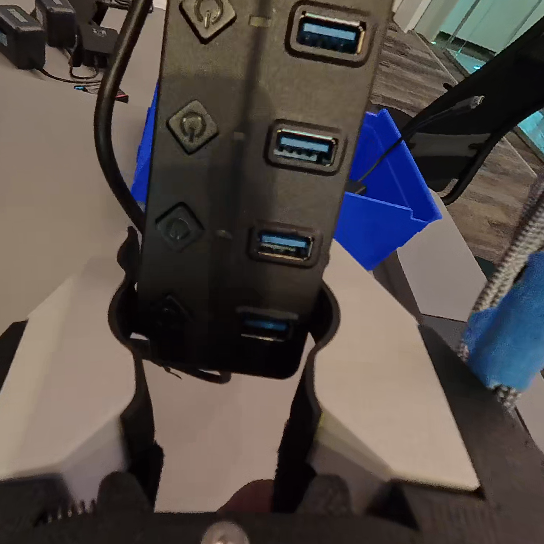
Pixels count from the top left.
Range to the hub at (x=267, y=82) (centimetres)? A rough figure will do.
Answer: 8cm.
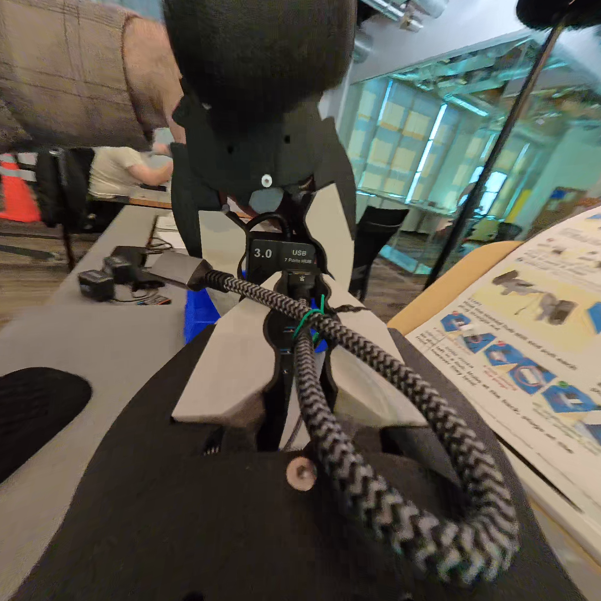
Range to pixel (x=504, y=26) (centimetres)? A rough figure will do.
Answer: 225cm.
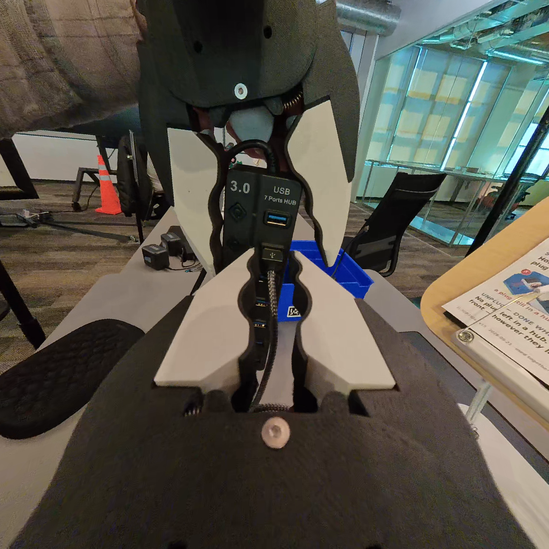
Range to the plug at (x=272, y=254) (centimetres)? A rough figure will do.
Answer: 15cm.
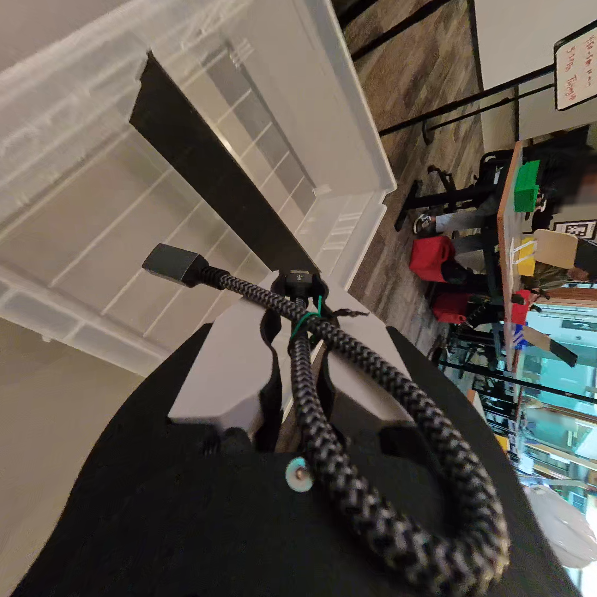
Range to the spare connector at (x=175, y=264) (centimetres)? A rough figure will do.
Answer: 12cm.
